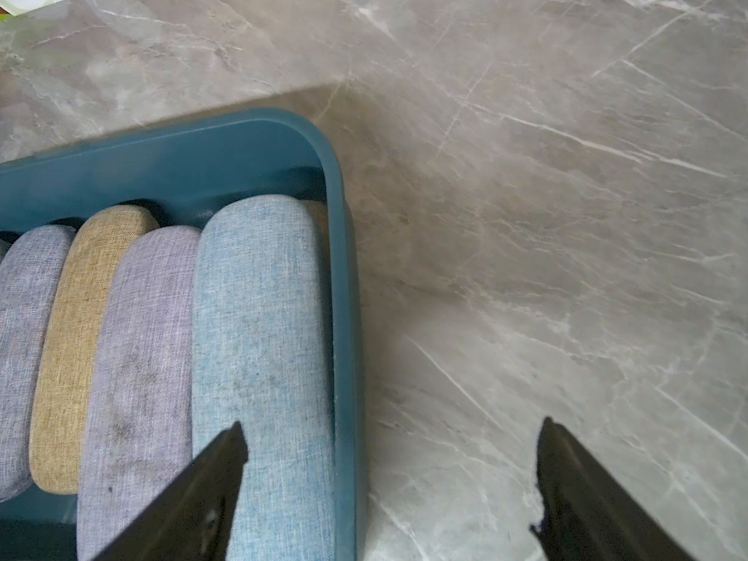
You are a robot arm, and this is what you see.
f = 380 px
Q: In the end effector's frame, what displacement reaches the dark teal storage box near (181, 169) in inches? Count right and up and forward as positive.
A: (-4.9, 0.8, 6.3)
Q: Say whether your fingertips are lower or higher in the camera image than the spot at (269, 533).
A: higher
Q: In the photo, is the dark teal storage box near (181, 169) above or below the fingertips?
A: above
